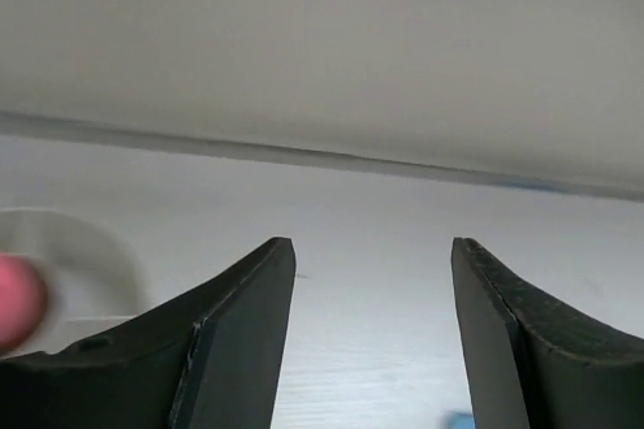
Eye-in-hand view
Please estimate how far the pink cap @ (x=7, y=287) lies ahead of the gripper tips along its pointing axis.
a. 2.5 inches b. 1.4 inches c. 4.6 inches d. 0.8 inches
b
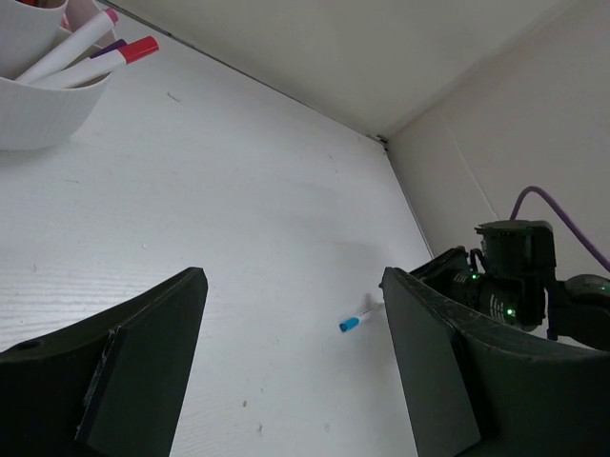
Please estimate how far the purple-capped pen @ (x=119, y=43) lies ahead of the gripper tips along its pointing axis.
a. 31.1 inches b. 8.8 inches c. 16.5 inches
b
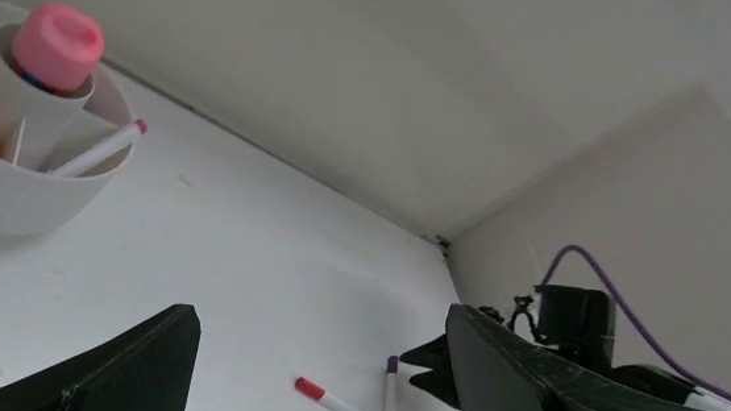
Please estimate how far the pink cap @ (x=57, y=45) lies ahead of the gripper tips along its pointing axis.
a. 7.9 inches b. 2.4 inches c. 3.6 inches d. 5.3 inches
a
